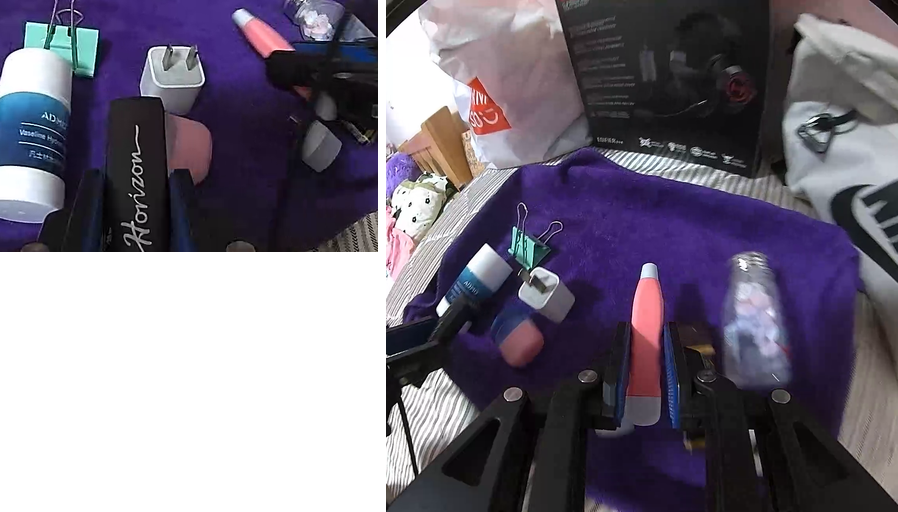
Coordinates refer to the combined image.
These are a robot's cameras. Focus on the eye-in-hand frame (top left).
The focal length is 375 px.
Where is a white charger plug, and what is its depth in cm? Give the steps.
Position in the image: (172, 80)
Edge pixels: (142, 70), (203, 85)
Span in the image = √((203 − 142)² + (85 − 70)²) = 63 px
Physical span ≈ 3.1 cm
Depth = focal length × physical span ÷ span in the image = 375 × 3.1 ÷ 63 = 18.5 cm
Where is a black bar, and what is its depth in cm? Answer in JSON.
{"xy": [138, 198], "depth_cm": 11.3}
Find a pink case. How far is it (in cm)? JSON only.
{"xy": [193, 146], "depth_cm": 17.3}
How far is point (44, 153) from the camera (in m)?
0.146
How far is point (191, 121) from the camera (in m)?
0.183
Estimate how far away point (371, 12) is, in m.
0.261
